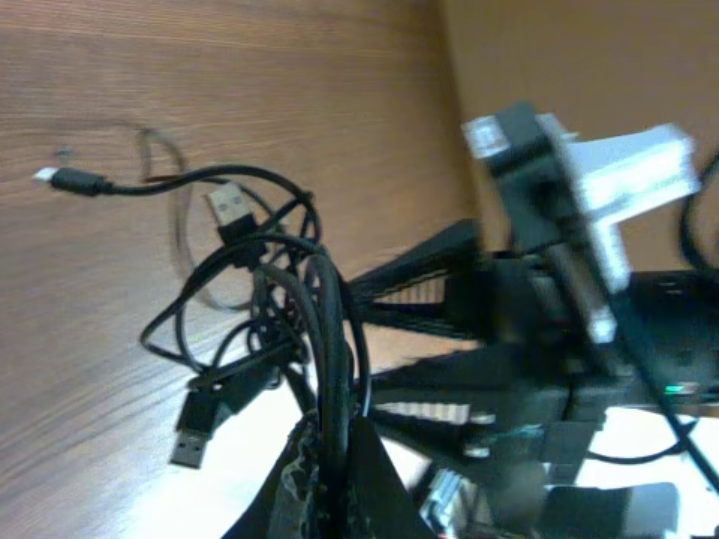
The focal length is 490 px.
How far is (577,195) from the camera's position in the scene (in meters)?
0.148

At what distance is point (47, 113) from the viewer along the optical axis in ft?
1.019

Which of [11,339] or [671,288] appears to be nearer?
[671,288]

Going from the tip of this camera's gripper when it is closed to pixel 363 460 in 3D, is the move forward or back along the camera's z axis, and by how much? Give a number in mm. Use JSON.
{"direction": "back", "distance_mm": 21}

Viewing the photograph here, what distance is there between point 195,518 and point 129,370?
13.6 cm

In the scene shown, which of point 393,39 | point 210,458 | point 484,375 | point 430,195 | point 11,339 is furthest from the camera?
point 430,195

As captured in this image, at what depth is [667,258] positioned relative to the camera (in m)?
0.793

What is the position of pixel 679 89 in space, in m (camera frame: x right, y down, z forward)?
(0.487, -0.275, 0.751)

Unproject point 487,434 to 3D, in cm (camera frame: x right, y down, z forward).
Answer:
(4.6, 6.0, 17.8)

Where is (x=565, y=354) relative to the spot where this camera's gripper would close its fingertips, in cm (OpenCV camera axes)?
(7.6, -0.4, 7.6)

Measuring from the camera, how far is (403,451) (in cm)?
65.6

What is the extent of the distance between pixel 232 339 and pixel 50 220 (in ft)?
0.575

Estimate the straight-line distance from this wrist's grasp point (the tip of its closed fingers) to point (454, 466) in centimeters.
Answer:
11.5

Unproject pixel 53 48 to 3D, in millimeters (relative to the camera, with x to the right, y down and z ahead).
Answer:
(-205, -148, 316)

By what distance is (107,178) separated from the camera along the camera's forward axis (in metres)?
0.341

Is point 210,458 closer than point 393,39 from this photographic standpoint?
Yes

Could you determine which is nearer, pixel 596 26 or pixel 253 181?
pixel 253 181

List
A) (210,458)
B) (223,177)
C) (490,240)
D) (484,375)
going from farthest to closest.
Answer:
(490,240), (223,177), (210,458), (484,375)

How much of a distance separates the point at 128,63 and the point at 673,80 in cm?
77.5

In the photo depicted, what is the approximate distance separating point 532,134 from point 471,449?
4.58 inches

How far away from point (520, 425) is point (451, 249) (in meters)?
0.085

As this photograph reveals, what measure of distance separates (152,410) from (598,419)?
12.12 inches

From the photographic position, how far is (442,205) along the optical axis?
2.703 ft

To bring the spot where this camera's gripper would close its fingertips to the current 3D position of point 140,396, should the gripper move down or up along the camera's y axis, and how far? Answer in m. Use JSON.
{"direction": "down", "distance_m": 0.059}

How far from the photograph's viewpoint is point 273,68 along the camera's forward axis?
19.63 inches

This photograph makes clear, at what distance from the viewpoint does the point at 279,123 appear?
0.499m

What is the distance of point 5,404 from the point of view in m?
0.279
